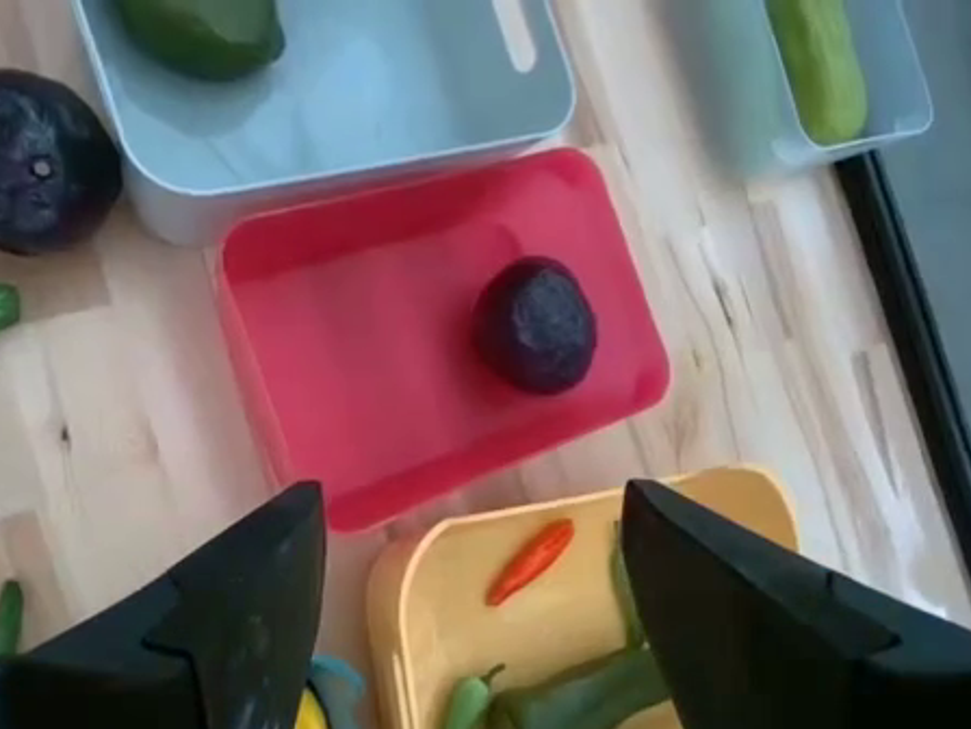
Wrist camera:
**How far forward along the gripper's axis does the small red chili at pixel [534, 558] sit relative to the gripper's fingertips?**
20.6 centimetres

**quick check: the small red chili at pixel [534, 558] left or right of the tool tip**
Right

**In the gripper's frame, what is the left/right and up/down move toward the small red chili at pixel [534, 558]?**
Right: 5.0 centimetres, then down: 14.4 centimetres

